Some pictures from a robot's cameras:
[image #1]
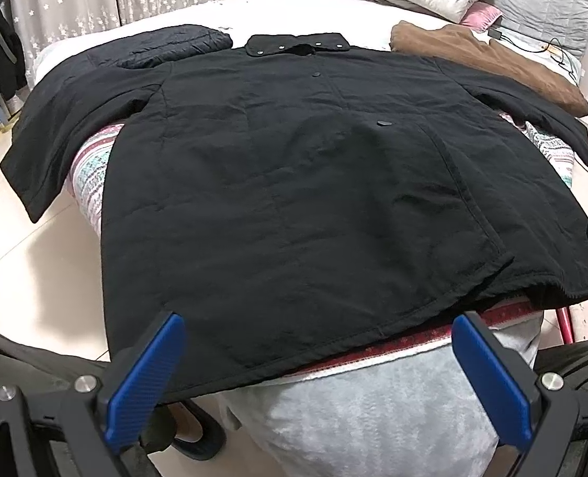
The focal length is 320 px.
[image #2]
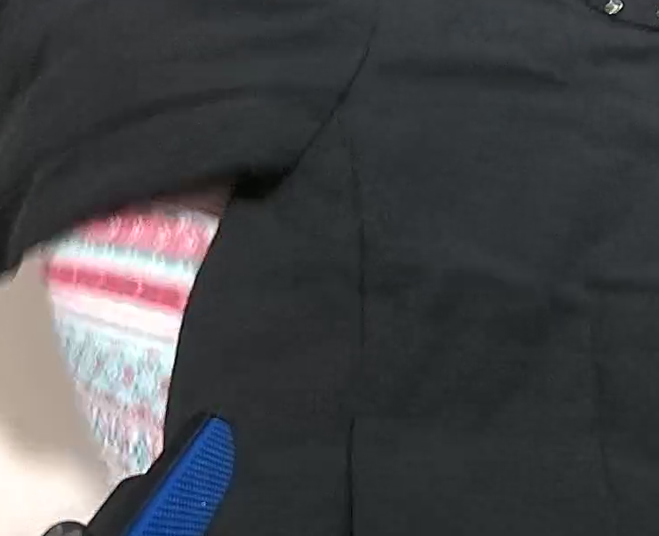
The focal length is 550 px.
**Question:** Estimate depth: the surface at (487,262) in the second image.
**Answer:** 25.7 cm

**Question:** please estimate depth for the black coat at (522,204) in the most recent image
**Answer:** 27.3 cm

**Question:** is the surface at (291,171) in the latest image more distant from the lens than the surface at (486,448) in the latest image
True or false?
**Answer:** True

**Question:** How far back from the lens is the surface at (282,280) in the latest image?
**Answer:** 24.1 cm

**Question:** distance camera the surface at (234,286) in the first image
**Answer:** 19.3 cm

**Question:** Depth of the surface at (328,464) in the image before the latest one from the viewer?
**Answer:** 15.7 cm

